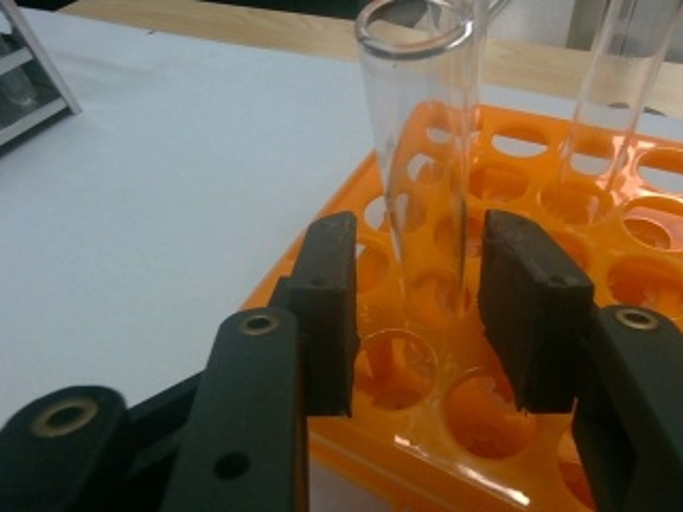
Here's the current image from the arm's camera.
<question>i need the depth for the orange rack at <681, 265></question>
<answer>10.4 cm</answer>
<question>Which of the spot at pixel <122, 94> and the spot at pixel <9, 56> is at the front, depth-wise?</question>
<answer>the spot at pixel <9, 56></answer>
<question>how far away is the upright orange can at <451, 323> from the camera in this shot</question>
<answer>can't see any upright orange can</answer>
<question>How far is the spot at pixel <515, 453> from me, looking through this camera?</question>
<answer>8.5 cm</answer>
